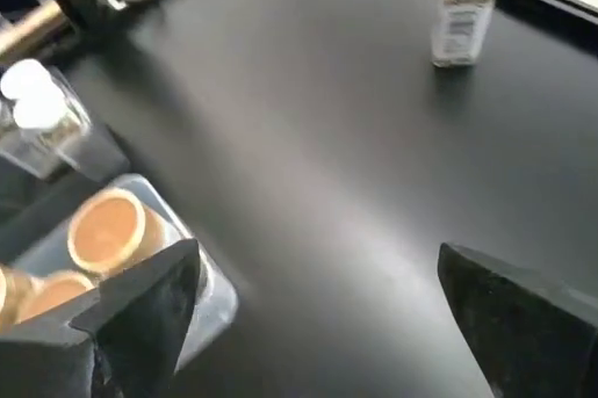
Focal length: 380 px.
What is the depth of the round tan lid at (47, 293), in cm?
25.9
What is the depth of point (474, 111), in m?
0.370
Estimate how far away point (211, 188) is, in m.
0.398
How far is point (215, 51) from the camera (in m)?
0.493
